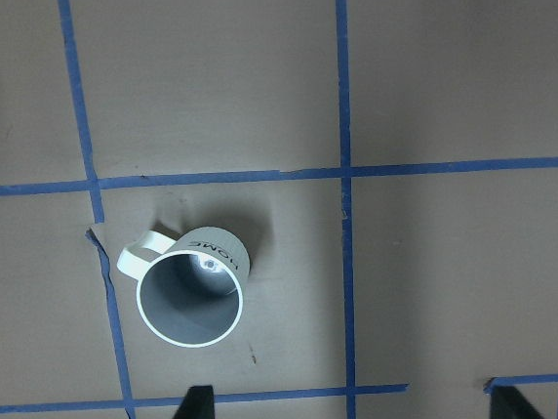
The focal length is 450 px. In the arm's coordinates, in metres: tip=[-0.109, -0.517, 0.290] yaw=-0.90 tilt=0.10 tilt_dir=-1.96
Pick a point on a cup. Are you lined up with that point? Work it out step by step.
Cup: at (190, 288)
Going straight down, the gripper lands at: (313, 233)
Error right in the picture ≈ -0.124 m
Error up in the picture ≈ -0.051 m
Picture right, in the arm's axes = (cos(yaw), sin(yaw)) = (cos(-0.90), sin(-0.90)) = (0.622, -0.783)
Picture up, in the arm's axes = (-sin(yaw), cos(yaw)) = (0.783, 0.622)
Move = error right × picture right + error up × picture up = -0.124 × (0.622, -0.783) + (-0.051) × (0.783, 0.622) = (-0.117, 0.065) m
New position = tip + move = (-0.109, -0.517) + (-0.117, 0.065) = (-0.226, -0.452) m
Length of the move = √((-0.117)² + 0.065²) = 0.134 m
Lined up (within 0.02 m)? 0.134 ≥ 0.02, so no
